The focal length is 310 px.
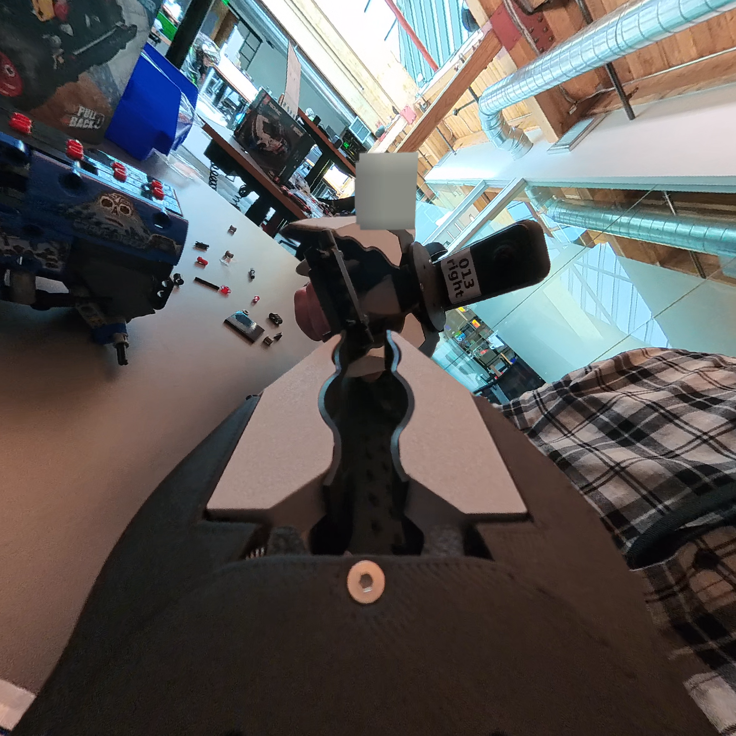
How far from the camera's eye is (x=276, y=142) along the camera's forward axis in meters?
1.460

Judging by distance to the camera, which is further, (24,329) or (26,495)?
(24,329)

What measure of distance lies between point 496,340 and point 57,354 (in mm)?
4533

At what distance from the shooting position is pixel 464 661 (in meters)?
0.041

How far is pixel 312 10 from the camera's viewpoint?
4613mm

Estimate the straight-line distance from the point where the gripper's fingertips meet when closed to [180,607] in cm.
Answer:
12.0

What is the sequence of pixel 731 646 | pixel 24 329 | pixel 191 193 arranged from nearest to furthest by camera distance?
pixel 24 329, pixel 731 646, pixel 191 193

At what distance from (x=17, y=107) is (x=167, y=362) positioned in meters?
0.276

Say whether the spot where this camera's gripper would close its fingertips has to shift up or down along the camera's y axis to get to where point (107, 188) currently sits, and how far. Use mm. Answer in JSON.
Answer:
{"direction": "up", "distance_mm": 64}

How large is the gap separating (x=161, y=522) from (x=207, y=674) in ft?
0.100

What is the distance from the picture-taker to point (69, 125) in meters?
0.307

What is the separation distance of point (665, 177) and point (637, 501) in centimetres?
300.7

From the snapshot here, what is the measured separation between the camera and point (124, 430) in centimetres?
15.6

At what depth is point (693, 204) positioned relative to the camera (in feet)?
9.079

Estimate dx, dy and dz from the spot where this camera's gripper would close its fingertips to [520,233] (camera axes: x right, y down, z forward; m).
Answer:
(0.104, -0.077, 0.059)

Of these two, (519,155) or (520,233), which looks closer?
(520,233)

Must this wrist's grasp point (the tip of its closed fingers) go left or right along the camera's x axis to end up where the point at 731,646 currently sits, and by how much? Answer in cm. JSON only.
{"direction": "right", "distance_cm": 21.0}

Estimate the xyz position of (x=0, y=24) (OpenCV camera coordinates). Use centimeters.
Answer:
(-26.1, -24.4, 21.9)

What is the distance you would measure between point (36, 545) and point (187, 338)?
0.507 ft

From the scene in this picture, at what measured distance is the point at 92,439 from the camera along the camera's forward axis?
0.144 m

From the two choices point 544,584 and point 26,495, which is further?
point 26,495

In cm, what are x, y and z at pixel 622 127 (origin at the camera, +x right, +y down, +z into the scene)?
(232.5, -219.8, 282.2)

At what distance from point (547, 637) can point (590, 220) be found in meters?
4.618

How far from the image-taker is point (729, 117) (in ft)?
6.583

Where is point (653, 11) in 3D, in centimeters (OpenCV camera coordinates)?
(154.2, -192.5, 166.6)

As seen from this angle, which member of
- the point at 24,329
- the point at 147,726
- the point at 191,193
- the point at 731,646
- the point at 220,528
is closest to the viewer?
the point at 147,726

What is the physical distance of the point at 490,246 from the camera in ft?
0.748
